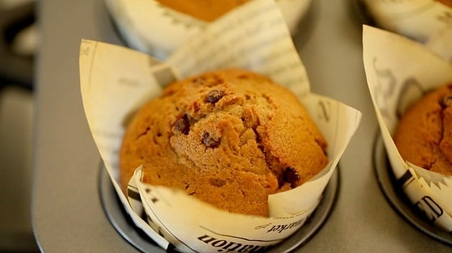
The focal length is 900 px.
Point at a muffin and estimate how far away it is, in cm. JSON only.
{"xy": [224, 140], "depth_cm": 28.9}
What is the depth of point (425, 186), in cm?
29.1
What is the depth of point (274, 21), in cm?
32.3
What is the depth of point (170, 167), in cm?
29.7
